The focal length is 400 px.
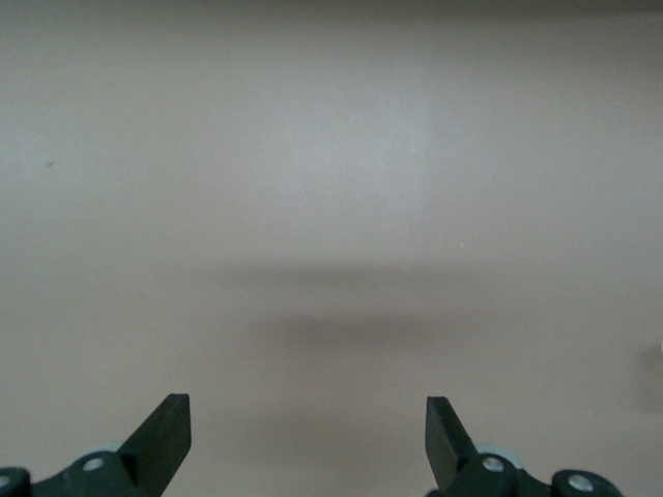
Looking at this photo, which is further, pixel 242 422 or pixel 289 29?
pixel 242 422

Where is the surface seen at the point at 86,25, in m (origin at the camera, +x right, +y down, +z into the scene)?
(-0.331, -0.304, 0.531)

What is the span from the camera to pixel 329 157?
0.54 meters

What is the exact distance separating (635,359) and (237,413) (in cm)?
57.2

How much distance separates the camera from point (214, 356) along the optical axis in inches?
22.95

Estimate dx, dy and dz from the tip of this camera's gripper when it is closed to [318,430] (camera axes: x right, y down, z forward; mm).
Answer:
(-14, 199, 425)

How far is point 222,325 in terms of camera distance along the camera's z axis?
0.58 meters

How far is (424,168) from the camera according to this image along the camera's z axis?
0.54m

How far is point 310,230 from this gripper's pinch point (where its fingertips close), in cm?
40.1

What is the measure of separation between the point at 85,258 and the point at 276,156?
313mm

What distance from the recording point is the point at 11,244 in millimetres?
575

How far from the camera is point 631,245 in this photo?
53.6 centimetres

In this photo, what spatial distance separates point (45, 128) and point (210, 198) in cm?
25.0

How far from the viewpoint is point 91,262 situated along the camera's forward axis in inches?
22.56

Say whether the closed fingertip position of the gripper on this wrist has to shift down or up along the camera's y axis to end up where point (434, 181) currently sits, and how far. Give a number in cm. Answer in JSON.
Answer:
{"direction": "up", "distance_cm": 15.8}

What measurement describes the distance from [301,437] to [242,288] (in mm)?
239

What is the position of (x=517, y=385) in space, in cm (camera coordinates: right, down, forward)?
(26.0, 18.9, 56.8)

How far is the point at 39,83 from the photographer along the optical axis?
0.54 metres

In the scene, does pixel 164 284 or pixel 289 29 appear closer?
pixel 289 29

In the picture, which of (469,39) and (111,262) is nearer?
(469,39)

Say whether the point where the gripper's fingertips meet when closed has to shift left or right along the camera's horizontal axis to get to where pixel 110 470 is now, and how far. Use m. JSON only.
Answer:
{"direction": "left", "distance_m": 0.048}

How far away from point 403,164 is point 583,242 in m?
0.27

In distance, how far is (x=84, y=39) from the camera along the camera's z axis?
53.3 centimetres

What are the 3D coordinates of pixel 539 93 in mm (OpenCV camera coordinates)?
(265, -207, 517)

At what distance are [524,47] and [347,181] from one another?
11.15 inches
